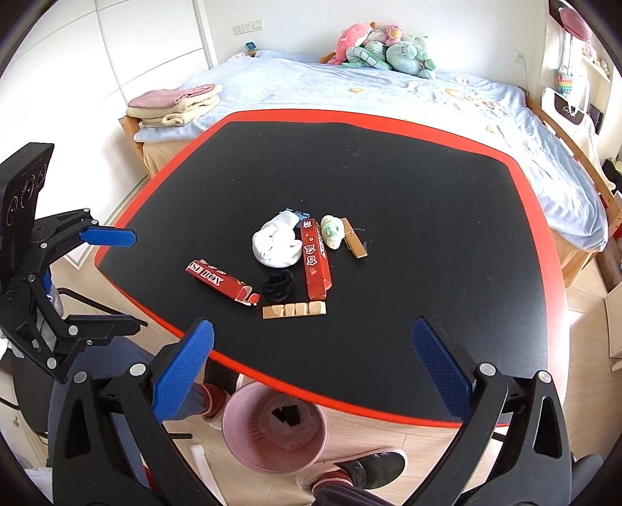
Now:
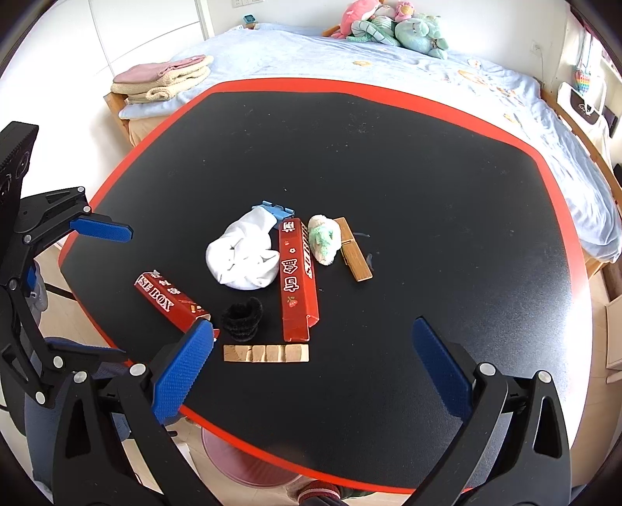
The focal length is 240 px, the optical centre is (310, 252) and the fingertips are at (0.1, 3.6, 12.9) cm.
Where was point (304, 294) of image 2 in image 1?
[321, 268]
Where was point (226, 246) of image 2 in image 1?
[266, 235]
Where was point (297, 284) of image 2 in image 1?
[315, 260]
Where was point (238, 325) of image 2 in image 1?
[277, 287]
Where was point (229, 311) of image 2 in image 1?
[269, 280]
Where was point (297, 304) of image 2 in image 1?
[316, 273]
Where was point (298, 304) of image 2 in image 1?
[317, 273]
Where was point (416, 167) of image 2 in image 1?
[401, 181]
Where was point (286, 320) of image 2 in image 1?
[309, 284]
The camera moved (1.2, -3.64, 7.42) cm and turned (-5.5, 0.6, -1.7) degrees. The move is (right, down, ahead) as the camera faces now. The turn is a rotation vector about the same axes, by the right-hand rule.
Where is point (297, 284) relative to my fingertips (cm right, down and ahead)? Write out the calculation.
In image 1: (315, 260)
Lens distortion: small
Without the rotation = (315, 260) rotated by (5.5, -0.6, 1.7) degrees = (313, 237)
Parallax in y = 237 - 284 = -47 px
Pixels from centre = 237 - 252 = -15 px
Depth = (focal length · move down - pixels from centre · move ahead) / parallax = (240 · (-3.64) - (-15) · 7.42) / (-47) = (-873.6 - (-111.3)) / (-47) = -762.3 / (-47) = 16.2 cm
Right of the camera = (x - centre x) · depth / focal length = (297 - 310) · 16.2 / 240 = -0.9 cm
Down from the camera = (y - centre y) · depth / focal length = (284 - 252) · 16.2 / 240 = 2.2 cm
Offset = (right, down, depth) - fingertips = (-0.9, 2.2, 16.2) - (0.1, 3.6, 12.9) = (-1.0, -1.4, 3.3) cm
Between the fingers? no
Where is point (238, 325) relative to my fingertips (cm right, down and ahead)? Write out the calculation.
In image 1: (277, 287)
Lens distortion: too large to triangulate
Depth ≈ 14.5 cm
Right of the camera ≈ -4.6 cm
Down from the camera ≈ 4.7 cm
Offset = (right, down, depth) - fingertips = (-4.6, 4.7, 14.5) - (0.1, 3.6, 12.9) = (-4.7, 1.1, 1.6) cm
Between the fingers? maybe
